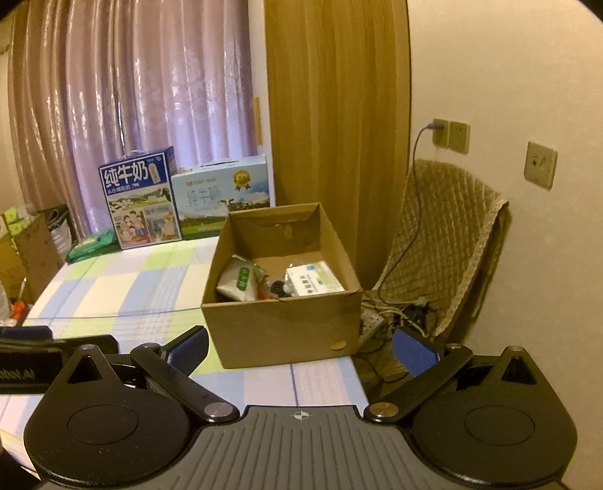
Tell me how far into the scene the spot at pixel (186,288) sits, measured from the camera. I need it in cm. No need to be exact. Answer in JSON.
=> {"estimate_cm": 60}
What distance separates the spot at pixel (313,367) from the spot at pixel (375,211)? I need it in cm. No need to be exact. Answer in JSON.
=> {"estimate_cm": 77}
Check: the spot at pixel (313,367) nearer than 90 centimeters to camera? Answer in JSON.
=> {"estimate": true}
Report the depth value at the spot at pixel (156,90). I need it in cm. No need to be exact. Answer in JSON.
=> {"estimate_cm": 128}
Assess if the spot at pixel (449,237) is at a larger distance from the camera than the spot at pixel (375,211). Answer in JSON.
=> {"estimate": false}
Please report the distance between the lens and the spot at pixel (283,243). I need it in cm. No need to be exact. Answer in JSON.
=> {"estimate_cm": 67}
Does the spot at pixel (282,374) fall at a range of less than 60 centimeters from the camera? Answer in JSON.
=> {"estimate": true}
